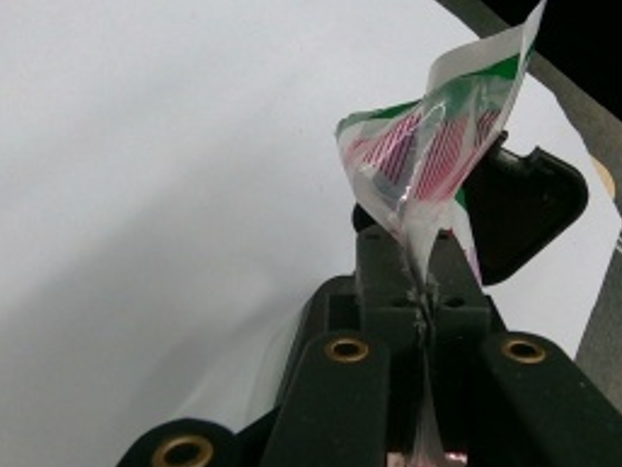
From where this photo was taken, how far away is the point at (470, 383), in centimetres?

7.6 cm

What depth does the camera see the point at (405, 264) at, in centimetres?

11.0 cm

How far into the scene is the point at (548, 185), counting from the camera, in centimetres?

18.0 cm

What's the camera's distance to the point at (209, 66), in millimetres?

349 mm

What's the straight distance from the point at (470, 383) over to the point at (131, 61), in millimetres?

317 mm

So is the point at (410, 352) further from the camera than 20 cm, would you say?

No

